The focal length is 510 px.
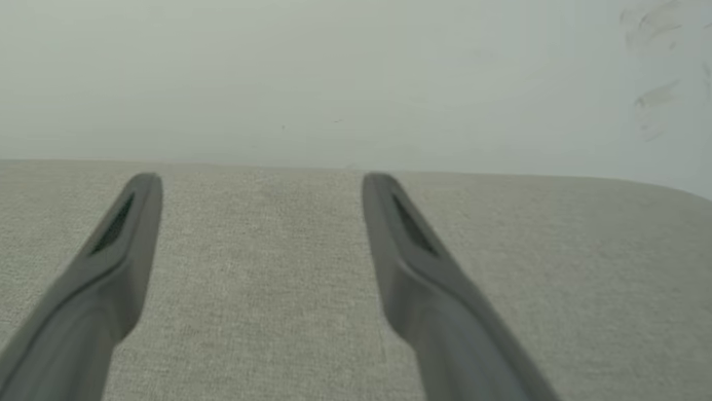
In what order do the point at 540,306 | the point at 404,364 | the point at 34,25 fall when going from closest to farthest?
the point at 404,364 → the point at 540,306 → the point at 34,25

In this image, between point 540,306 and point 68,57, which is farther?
point 68,57

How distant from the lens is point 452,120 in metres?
0.658

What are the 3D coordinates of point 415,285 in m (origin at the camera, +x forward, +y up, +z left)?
(0.085, -0.013, -0.009)

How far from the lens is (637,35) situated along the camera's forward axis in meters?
0.618

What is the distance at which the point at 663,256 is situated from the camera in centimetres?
39.2

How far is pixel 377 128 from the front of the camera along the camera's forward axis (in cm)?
65.8

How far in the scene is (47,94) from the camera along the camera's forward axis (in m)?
0.610

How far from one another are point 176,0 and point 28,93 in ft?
0.839

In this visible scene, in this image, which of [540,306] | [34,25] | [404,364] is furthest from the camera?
[34,25]

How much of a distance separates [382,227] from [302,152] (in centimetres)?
58.3

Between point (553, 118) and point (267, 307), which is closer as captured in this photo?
point (267, 307)

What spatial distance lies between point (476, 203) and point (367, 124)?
0.827 ft

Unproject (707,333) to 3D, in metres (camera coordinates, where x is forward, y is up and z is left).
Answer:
(0.325, -0.074, -0.195)

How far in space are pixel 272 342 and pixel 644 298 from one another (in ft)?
0.755

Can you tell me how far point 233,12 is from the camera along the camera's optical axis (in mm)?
575

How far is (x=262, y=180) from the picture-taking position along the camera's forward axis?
1.467 ft

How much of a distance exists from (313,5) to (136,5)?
0.220 m

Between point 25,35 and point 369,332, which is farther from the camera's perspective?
point 25,35

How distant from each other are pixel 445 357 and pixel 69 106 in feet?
2.271

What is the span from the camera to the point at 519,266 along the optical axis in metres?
0.358

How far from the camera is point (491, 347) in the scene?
0.075m

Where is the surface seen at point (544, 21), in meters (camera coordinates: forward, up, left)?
(0.604, 0.206, -0.211)
